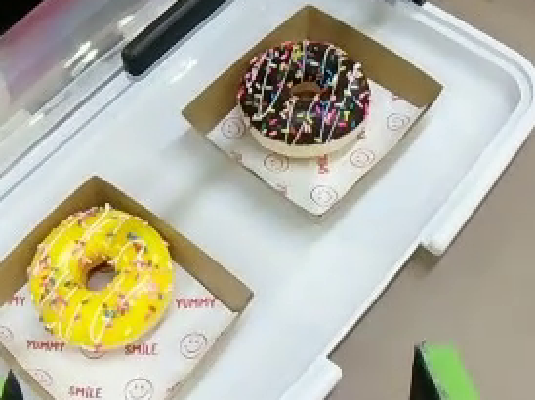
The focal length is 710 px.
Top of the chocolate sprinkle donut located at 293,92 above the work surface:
5 centimetres
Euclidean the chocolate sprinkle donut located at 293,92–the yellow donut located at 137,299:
18 centimetres
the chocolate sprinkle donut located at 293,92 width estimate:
9 centimetres
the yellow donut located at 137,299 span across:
9 centimetres
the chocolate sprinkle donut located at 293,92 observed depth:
49 centimetres
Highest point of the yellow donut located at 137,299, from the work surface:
4 centimetres
